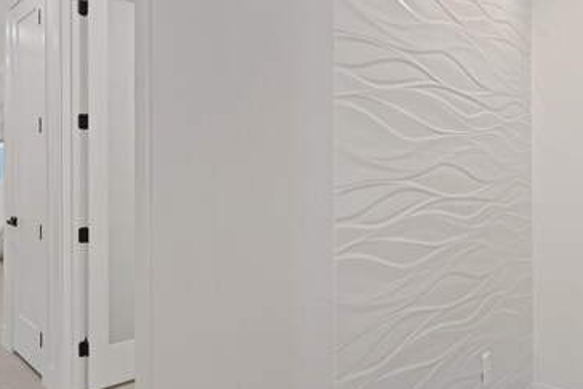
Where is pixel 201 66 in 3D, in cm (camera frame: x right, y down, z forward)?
(-32, -44, 154)

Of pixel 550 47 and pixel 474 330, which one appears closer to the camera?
pixel 474 330

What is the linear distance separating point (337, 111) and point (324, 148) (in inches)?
4.0

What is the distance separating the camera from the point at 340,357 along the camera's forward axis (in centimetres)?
128

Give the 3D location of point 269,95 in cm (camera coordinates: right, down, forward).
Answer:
(-7, -29, 136)

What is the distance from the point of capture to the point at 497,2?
2246 millimetres

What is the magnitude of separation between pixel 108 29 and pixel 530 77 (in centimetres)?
236

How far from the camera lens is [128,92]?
2645mm

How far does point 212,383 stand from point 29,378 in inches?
68.7

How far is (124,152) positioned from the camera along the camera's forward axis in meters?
2.63

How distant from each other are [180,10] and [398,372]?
1419mm

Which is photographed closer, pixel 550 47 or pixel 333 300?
pixel 333 300

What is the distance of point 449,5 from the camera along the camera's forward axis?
182 cm

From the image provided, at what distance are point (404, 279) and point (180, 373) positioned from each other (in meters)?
0.86

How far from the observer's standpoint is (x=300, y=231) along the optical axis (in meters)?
1.30

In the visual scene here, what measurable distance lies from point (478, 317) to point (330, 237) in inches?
44.6

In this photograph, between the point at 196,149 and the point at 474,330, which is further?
the point at 474,330

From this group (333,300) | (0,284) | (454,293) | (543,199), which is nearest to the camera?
(333,300)

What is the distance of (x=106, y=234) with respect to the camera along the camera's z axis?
252 centimetres

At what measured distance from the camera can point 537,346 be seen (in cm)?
277

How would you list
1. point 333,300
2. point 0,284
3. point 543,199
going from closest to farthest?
point 333,300 < point 543,199 < point 0,284

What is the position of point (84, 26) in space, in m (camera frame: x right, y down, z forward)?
(-1.15, -0.93, 2.38)

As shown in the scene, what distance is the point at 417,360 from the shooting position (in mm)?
1637
